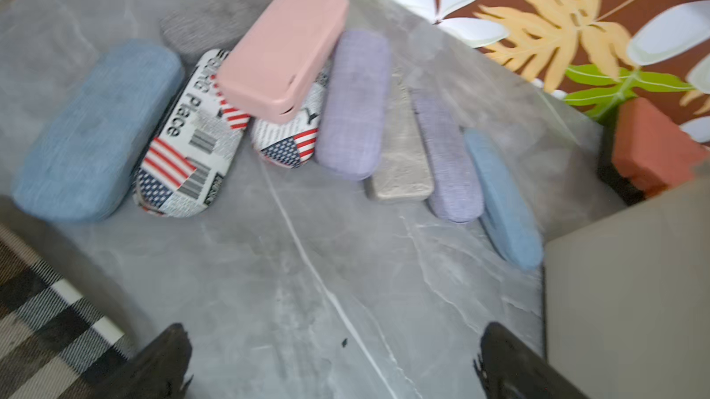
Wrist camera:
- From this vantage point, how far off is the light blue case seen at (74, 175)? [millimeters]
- ~200 mm
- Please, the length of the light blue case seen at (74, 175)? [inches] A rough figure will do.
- ~6 in
